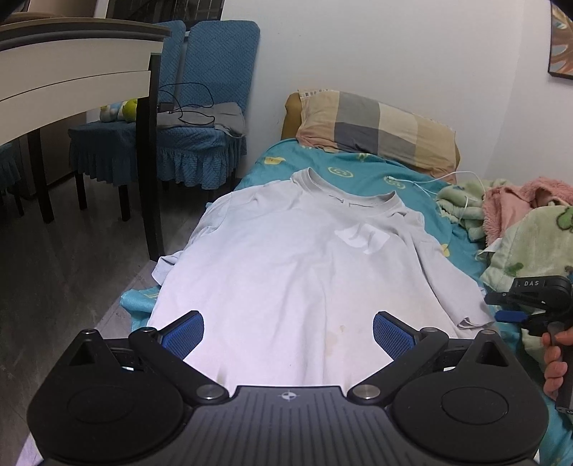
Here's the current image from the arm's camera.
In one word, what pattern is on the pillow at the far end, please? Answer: Striped
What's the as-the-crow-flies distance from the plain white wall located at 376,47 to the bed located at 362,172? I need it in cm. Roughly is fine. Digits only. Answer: 72
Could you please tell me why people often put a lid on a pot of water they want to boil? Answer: A lid keeps the heat in, so the water boils faster.
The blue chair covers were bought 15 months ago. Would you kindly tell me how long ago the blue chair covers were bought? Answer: The blue chair covers were bought 15 months ago.
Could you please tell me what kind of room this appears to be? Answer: It appears to be a bedroom.
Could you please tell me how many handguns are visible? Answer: There is one handgun visible.
